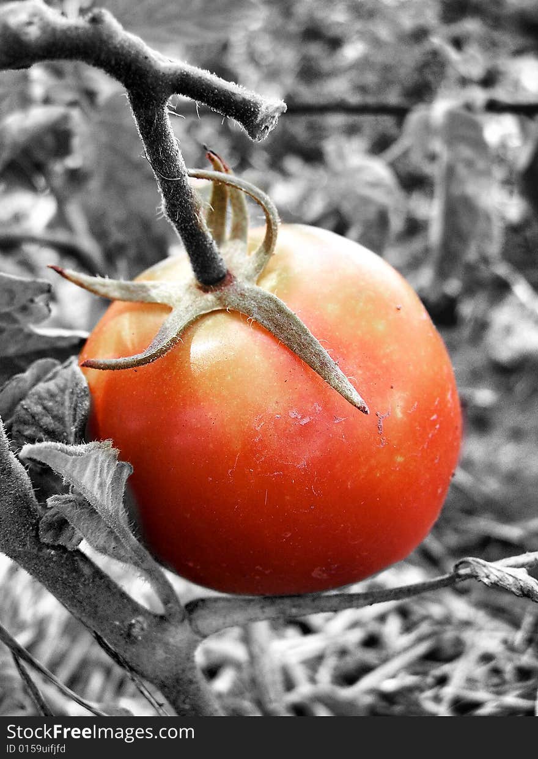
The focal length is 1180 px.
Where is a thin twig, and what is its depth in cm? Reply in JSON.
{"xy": [32, 688], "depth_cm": 21.0}
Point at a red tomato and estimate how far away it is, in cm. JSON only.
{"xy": [285, 425], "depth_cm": 19.3}
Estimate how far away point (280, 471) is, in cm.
19.4
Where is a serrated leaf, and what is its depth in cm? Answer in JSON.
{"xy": [103, 498], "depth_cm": 19.0}
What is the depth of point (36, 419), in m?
0.21
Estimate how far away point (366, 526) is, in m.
0.20
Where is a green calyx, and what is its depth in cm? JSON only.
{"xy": [225, 290], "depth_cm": 20.5}
